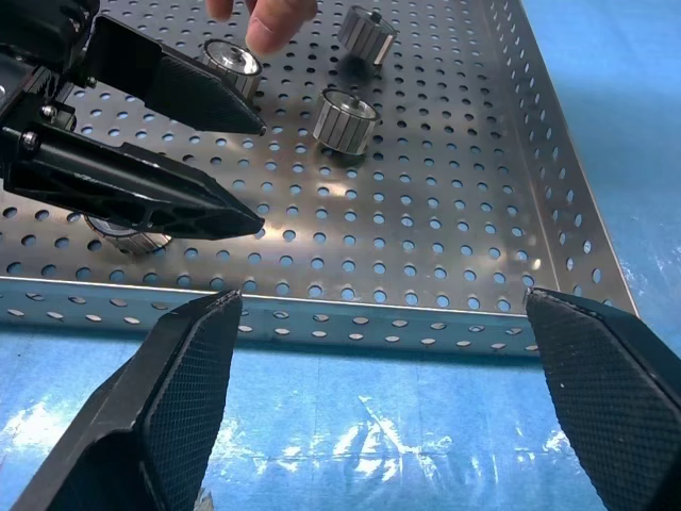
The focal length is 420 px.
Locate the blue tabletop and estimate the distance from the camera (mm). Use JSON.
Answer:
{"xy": [351, 427], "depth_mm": 164}

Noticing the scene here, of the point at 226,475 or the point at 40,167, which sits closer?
the point at 40,167

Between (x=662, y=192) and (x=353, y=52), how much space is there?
222 millimetres

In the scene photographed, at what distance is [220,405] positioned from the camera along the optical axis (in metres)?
0.09

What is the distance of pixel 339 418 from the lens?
16.5 centimetres

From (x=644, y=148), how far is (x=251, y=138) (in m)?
0.27

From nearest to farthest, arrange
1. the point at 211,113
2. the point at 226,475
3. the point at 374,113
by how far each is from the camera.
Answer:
the point at 226,475 → the point at 211,113 → the point at 374,113

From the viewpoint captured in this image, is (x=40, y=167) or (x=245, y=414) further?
(x=245, y=414)

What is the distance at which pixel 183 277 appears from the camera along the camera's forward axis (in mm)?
186

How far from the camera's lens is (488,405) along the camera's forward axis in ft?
0.57

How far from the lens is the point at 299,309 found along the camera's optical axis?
0.15 metres

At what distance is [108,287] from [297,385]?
80mm

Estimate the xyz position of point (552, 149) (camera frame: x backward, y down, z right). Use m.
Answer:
(-0.234, -0.059, 0.122)

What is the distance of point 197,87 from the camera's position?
7.19 inches

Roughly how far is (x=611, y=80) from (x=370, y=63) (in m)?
0.20

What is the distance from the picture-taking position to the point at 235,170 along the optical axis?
0.22 metres

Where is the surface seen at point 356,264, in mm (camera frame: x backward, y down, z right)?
(-200, 4, 10)

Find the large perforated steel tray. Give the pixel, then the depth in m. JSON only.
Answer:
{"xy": [447, 214], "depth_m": 0.224}

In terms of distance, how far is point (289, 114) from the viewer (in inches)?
9.97
